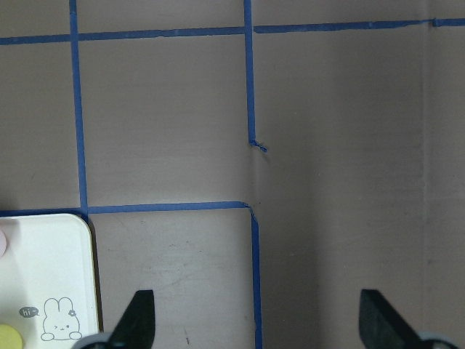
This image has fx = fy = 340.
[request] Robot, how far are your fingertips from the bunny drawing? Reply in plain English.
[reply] The fingertips are 44.6 centimeters from the bunny drawing.
